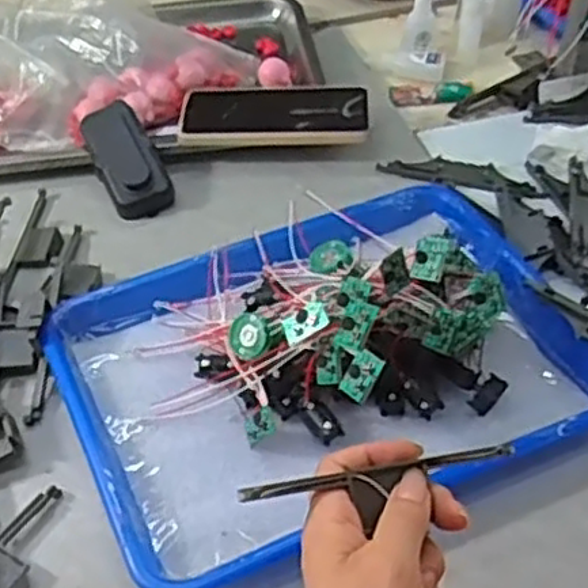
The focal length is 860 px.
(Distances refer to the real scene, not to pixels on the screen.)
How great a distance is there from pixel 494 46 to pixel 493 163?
0.227 m

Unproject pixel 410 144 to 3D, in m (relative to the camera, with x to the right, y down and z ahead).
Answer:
(0.103, -0.132, 0.781)

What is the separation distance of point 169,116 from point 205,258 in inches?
9.05

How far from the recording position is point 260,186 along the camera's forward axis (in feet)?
2.396

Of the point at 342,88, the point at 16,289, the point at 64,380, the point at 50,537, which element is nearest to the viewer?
the point at 50,537

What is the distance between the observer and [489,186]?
723mm

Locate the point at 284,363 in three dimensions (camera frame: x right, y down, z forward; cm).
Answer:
(-0.6, 4.3, 53.0)

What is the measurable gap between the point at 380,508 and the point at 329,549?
0.042 meters

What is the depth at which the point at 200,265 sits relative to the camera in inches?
24.86

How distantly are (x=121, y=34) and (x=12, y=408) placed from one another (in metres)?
0.389

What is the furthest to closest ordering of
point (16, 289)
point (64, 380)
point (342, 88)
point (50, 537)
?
point (342, 88), point (16, 289), point (64, 380), point (50, 537)

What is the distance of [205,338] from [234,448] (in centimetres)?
9.0

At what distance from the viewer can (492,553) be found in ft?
1.598

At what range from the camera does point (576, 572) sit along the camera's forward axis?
480mm

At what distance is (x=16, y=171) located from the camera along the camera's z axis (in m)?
0.745

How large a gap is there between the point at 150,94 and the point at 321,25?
0.794 ft

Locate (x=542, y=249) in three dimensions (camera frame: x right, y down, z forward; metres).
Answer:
(0.182, -0.032, 0.646)

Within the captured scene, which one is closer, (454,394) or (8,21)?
(454,394)

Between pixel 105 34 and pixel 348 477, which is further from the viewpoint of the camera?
pixel 105 34

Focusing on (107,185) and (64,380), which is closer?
(64,380)

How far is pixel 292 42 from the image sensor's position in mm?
907

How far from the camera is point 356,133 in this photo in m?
0.733

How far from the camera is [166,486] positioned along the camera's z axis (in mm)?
518
